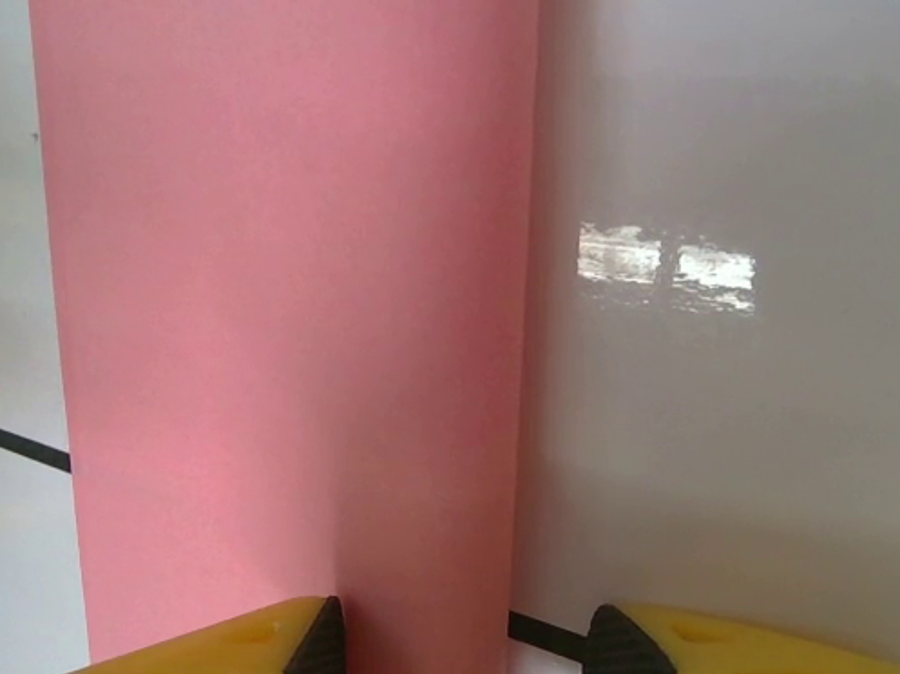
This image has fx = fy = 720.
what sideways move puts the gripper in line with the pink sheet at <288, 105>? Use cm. 2.3 cm left.
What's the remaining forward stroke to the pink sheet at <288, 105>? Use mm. 23 mm more.
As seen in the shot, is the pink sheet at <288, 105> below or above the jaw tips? In the shot, the pink sheet at <288, 105> is above the jaw tips.
